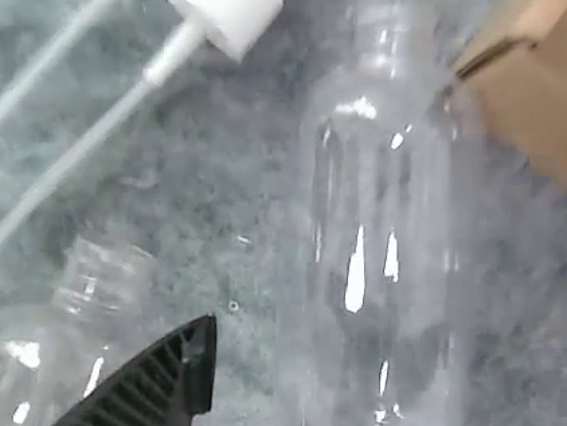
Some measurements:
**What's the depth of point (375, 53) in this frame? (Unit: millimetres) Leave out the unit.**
157

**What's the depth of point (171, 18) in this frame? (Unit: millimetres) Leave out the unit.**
157

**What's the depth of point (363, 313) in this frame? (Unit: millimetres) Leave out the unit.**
158

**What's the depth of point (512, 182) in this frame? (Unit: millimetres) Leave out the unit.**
161

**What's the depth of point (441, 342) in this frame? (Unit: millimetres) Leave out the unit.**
159

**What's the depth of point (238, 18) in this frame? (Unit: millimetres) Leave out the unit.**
149

